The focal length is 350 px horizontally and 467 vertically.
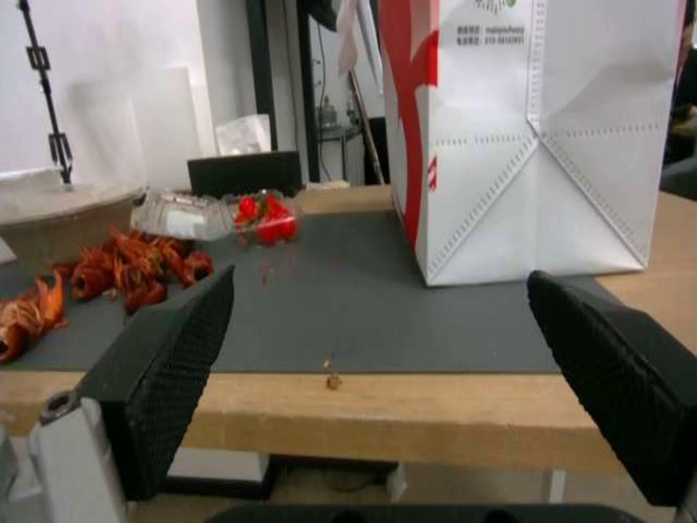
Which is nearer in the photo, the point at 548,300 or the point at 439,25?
the point at 548,300

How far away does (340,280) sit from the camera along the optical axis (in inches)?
14.09

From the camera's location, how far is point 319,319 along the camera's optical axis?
0.289m

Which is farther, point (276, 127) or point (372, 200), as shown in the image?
point (276, 127)

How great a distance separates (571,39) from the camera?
277 millimetres

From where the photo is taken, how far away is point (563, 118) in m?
0.290

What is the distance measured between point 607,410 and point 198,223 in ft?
1.615

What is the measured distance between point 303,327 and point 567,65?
10.38 inches

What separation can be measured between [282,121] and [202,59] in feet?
1.024

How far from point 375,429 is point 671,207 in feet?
1.768

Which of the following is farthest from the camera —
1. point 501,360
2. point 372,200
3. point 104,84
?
point 104,84

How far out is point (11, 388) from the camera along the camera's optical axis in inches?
9.58

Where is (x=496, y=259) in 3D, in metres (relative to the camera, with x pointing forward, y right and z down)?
(0.314, 0.129, -0.003)

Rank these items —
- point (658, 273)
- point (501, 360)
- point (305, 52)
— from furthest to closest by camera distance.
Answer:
point (305, 52)
point (658, 273)
point (501, 360)

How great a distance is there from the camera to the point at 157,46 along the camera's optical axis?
2.711 feet

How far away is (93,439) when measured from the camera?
61 mm

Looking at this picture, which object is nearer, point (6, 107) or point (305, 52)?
point (6, 107)

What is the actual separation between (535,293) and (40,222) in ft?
1.577

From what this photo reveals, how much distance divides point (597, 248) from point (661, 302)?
0.055 m

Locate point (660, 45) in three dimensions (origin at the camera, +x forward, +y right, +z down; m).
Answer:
(0.270, 0.237, -0.126)

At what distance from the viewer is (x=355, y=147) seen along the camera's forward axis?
8.226 ft

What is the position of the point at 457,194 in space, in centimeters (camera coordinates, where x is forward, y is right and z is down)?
(30.0, 9.0, -4.4)

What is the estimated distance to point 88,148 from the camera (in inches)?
35.94
